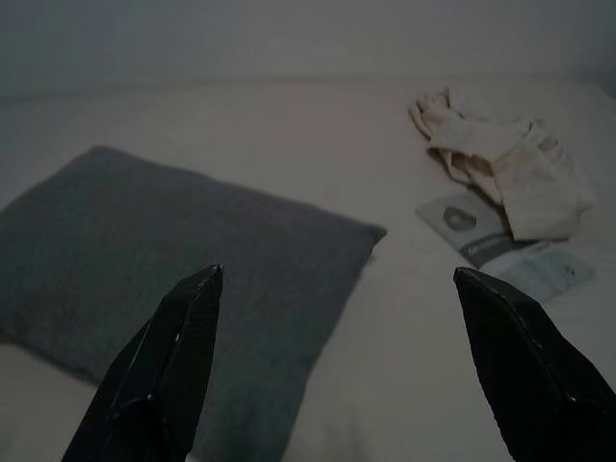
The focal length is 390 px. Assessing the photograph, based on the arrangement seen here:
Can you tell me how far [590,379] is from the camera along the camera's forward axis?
69 mm

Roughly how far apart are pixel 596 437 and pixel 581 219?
1.904 feet

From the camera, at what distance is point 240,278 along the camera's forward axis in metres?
0.354

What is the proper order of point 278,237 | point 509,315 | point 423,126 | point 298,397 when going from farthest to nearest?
point 423,126 > point 278,237 > point 298,397 > point 509,315

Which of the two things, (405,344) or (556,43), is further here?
(556,43)

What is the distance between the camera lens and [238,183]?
596 mm

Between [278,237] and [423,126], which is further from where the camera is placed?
[423,126]

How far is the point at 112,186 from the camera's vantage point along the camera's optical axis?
0.453 metres

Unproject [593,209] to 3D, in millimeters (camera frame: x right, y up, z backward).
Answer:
(410, 23, -556)

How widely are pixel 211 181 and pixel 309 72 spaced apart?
1.676ft

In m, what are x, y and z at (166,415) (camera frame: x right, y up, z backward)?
(-0.025, -0.034, -0.069)

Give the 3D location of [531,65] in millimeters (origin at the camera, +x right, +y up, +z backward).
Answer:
(503, 358, -870)

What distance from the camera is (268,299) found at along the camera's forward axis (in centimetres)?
34.2

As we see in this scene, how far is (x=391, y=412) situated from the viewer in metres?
0.347

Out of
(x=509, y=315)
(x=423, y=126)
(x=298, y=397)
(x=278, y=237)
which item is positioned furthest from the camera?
(x=423, y=126)

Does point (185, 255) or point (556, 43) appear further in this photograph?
point (556, 43)

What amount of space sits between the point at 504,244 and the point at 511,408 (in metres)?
0.477

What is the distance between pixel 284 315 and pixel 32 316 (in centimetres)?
22.1

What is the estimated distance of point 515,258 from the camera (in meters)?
0.490

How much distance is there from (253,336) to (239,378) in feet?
0.115

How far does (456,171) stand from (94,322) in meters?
0.528

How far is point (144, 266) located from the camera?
1.179ft

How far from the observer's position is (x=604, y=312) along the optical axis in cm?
42.9
